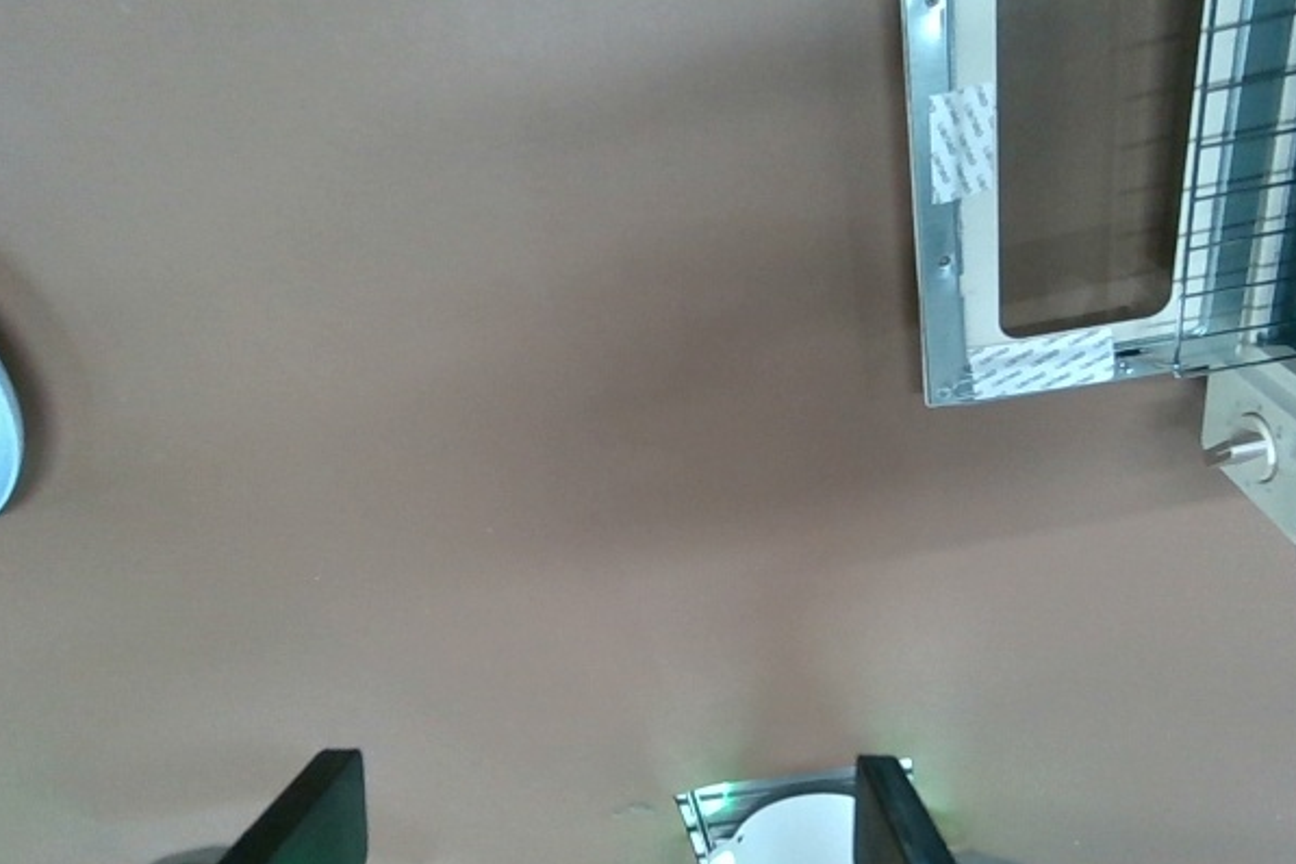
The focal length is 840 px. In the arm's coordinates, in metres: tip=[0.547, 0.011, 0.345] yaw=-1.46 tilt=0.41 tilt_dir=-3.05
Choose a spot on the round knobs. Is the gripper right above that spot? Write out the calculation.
Round knobs: pixel (1244, 452)
Where the gripper would land: (663, 237)
Gap right in the picture ≈ 0.295 m
Gap up in the picture ≈ -0.091 m
Picture right, in the arm's axes = (cos(yaw), sin(yaw)) = (cos(-1.46), sin(-1.46)) = (0.111, -0.994)
Picture up, in the arm's axes = (-sin(yaw), cos(yaw)) = (0.994, 0.111)
Move = gap right · picture right + gap up · picture up = 0.295 · (0.111, -0.994) + (-0.091) · (0.994, 0.111) = (-0.058, -0.303) m
Goal = tip + move = (0.547, 0.011) + (-0.058, -0.303) = (0.489, -0.292) m
Distance to move = √((-0.058)² + (-0.303)²) = 0.309 m
Lined up (within 0.02 m)? 0.309 ≥ 0.02, so no
